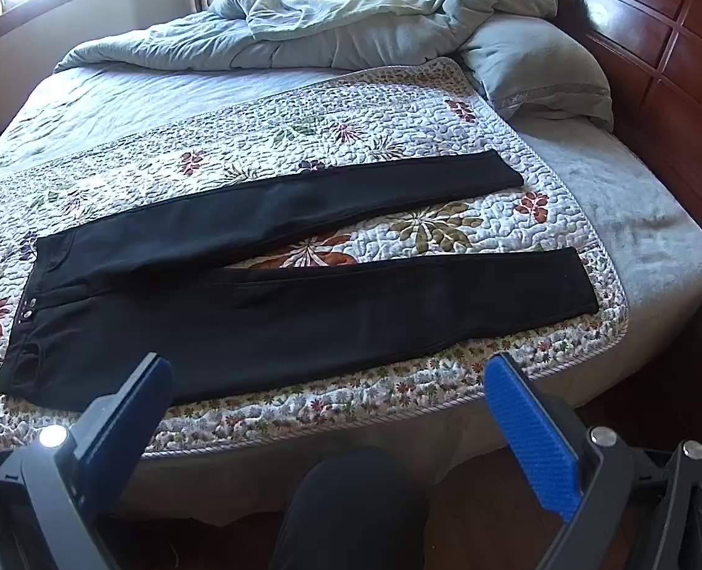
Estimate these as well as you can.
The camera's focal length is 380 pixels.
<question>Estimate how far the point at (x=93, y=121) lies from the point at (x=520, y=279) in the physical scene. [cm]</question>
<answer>124.9</answer>
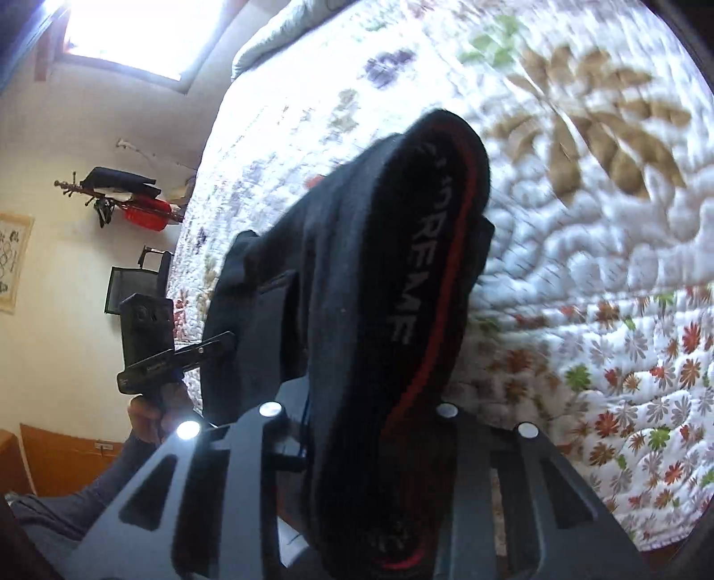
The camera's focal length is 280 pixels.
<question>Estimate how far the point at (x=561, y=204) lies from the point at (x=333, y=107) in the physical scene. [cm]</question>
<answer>28.7</answer>
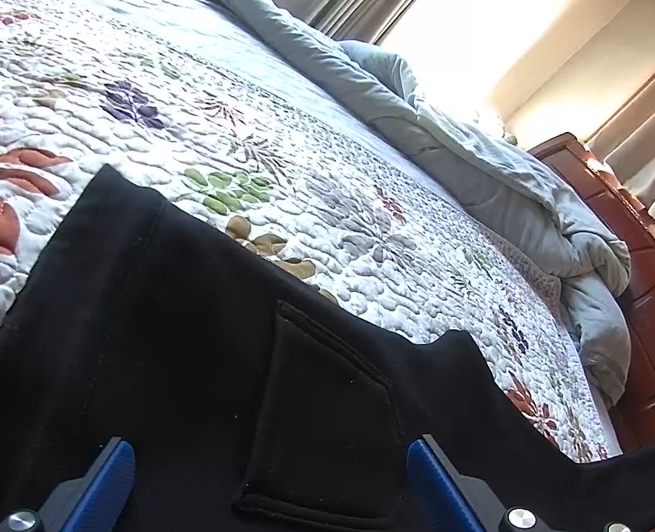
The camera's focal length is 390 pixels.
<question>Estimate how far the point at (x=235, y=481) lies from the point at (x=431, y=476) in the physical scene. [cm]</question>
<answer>7.5</answer>
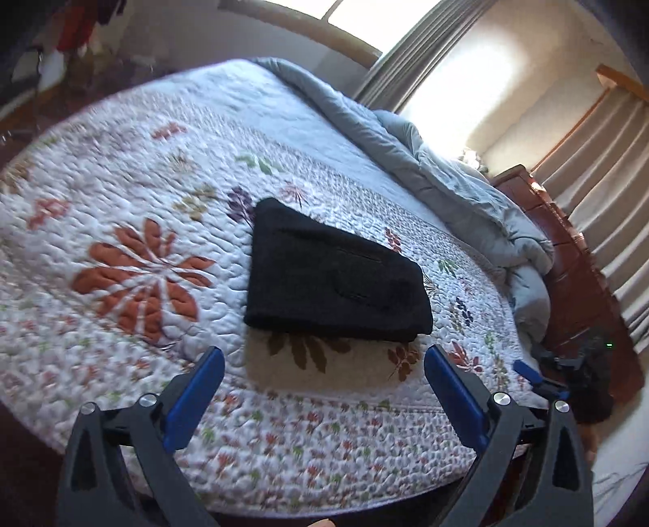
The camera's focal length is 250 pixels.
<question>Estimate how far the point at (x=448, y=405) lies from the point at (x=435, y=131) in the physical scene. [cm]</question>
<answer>232.7</answer>
